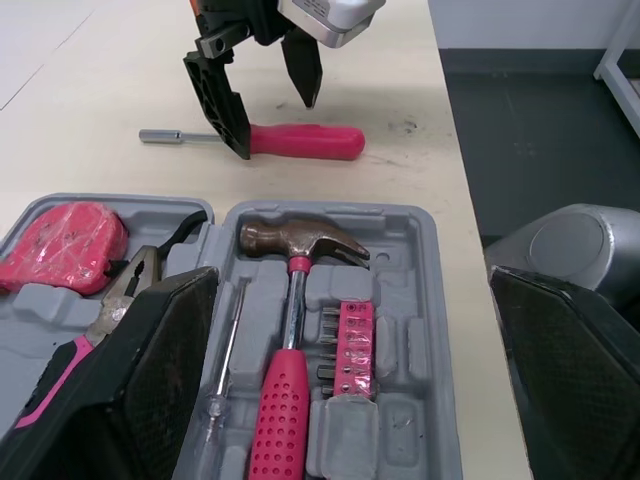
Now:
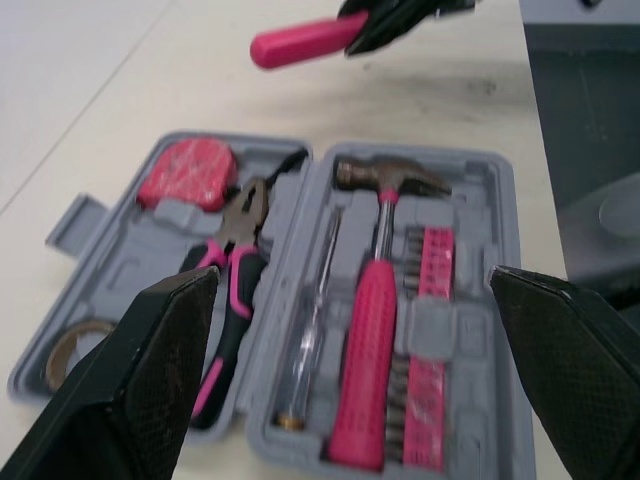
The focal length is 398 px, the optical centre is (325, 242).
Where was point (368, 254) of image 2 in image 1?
[275, 339]
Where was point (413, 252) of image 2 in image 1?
[328, 333]
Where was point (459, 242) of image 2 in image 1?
[380, 317]
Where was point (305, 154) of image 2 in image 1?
[204, 216]
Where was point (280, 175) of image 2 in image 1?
[174, 244]
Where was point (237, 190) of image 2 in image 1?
[124, 265]
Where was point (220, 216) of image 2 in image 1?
[98, 301]
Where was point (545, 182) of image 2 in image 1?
[472, 231]
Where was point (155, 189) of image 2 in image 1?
[17, 271]
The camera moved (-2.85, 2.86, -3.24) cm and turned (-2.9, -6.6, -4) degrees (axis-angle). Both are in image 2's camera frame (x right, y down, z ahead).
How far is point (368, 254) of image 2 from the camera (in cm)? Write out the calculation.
Same point in image 1: (275, 339)
Lens distortion: small
Without the rotation = (275, 339) rotated by (2.9, 6.6, 4) degrees = (316, 315)
Shift in y = 315 - 254 = 61 px
Pixels from centre = 315 - 242 = 73 px
Depth = (focal length · move down - pixels from centre · move ahead) / shift = (398 · 2.86 - 73 · (-3.24)) / 61 = (1138.28 - (-236.52)) / 61 = 1374.8 / 61 = 22.5 cm
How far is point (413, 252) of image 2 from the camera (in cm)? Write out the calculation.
Same point in image 1: (328, 333)
Lens distortion: small
Without the rotation = (328, 333) rotated by (2.9, 6.6, 4) degrees = (368, 314)
Shift in y = 314 - 252 = 62 px
Pixels from centre = 314 - 242 = 72 px
Depth = (focal length · move down - pixels from centre · move ahead) / shift = (398 · 2.86 - 72 · (-3.24)) / 62 = (1138.28 - (-233.28)) / 62 = 1371.56 / 62 = 22.1 cm
